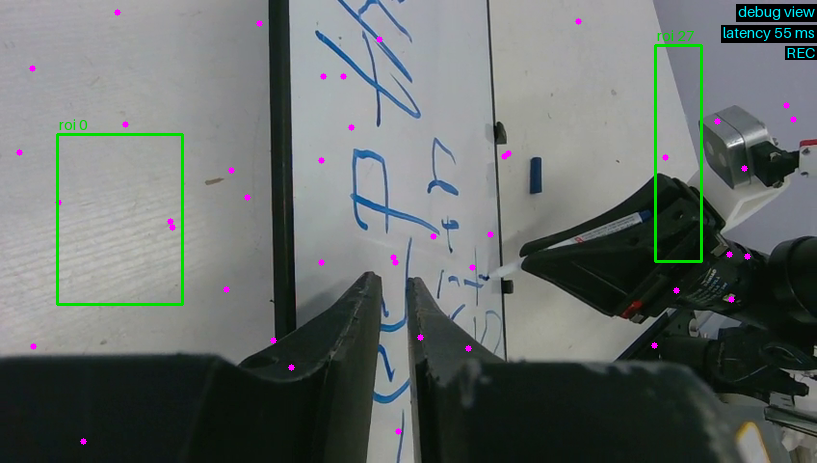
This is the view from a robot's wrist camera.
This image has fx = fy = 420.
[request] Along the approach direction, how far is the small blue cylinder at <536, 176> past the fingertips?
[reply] 26.6 cm
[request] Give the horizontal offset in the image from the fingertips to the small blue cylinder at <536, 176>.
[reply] right: 14.7 cm
